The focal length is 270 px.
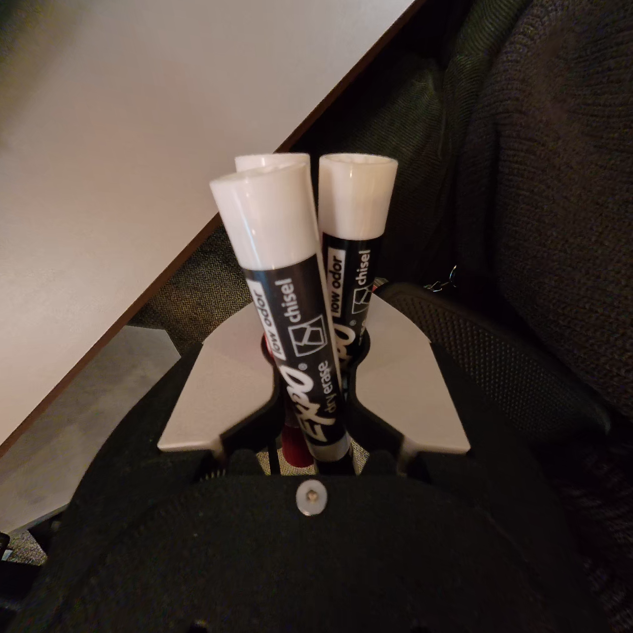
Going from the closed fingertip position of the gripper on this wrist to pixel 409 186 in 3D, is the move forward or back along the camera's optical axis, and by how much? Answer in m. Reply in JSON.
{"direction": "forward", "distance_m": 0.093}

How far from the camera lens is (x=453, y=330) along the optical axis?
0.147 m

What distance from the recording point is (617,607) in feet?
0.416

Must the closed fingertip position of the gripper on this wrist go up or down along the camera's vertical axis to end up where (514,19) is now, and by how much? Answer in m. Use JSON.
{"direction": "up", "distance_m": 0.211}

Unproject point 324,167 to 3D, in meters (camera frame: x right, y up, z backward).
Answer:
(0.002, 0.034, -0.061)

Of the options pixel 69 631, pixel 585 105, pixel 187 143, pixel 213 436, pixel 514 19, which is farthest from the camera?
pixel 514 19

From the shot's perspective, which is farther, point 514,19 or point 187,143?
point 514,19

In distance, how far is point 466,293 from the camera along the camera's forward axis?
0.270 meters

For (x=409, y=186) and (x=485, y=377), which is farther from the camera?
(x=409, y=186)

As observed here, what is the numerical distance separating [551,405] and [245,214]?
0.221 meters

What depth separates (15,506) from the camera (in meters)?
0.247

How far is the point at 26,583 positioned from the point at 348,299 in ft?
2.101

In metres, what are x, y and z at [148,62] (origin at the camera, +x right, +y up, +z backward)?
(-0.076, 0.116, -0.121)

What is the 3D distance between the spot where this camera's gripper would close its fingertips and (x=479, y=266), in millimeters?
185

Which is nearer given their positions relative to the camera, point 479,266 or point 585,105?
point 585,105

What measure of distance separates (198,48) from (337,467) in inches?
7.61

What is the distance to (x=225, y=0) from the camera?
12.2cm

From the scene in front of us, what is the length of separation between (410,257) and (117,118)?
0.241 m

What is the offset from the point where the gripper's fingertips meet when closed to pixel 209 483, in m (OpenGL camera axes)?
(-0.019, -0.042, 0.092)

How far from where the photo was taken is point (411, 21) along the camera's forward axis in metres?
0.211

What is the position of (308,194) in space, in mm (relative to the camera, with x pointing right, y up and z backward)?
(-1, 23, -50)

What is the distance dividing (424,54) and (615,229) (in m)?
0.200

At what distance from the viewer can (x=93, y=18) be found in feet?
0.371

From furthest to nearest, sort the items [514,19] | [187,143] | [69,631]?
[514,19]
[187,143]
[69,631]

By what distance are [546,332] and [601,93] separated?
0.136m

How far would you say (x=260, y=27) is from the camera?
12.7 cm

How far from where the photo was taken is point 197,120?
0.131 metres
